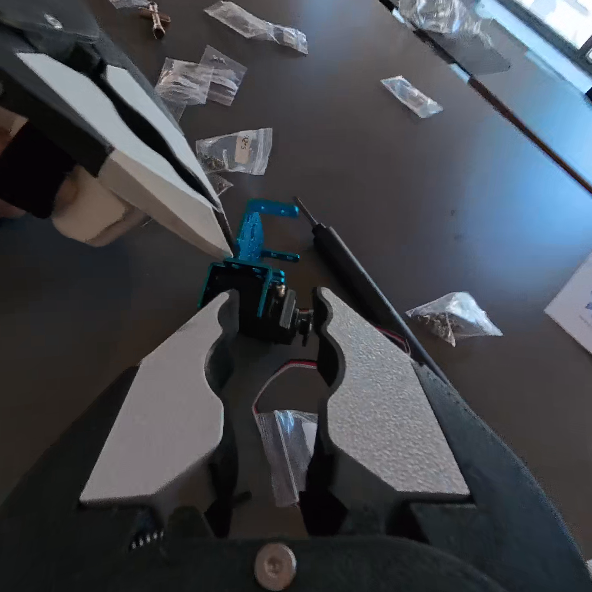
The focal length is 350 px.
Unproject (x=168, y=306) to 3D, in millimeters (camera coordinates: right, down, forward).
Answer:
(-74, 7, 200)

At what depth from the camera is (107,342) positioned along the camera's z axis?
0.180 metres

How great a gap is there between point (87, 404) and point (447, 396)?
0.531 ft

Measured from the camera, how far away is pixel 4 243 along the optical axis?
0.633ft

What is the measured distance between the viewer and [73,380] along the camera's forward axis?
0.166m

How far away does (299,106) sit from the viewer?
0.336 m

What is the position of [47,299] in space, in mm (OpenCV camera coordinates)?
(-134, 3, 183)

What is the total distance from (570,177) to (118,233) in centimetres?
45.9

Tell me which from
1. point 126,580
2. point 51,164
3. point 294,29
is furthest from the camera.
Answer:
point 294,29

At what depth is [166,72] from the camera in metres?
0.307

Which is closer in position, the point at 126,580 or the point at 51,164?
the point at 126,580

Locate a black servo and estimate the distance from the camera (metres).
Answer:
(270, 312), 0.160 metres

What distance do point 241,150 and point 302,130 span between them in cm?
8.2

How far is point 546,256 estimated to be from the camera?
320 mm

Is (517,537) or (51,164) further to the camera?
(51,164)

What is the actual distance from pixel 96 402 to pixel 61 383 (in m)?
0.111

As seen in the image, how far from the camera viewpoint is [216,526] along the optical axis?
0.493 feet

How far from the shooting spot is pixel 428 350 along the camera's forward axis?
23.5 cm
